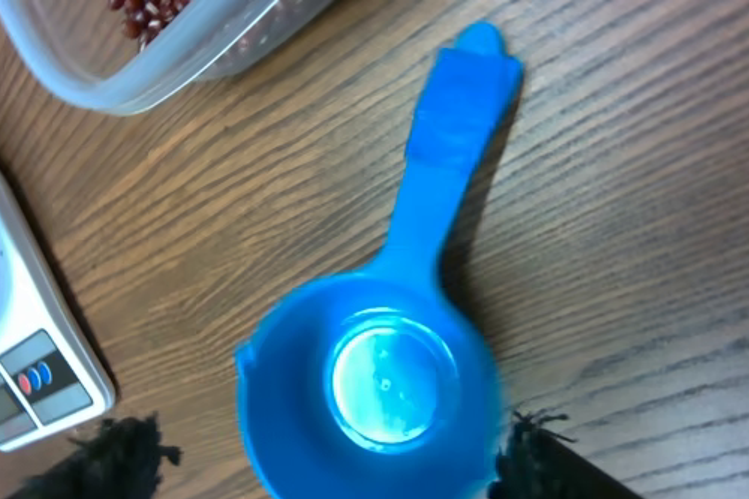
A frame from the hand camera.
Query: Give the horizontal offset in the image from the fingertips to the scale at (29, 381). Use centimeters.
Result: 20.1 centimeters to the left
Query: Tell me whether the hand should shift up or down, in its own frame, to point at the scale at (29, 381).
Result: down
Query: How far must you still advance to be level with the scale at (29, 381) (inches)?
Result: about 7.2 inches
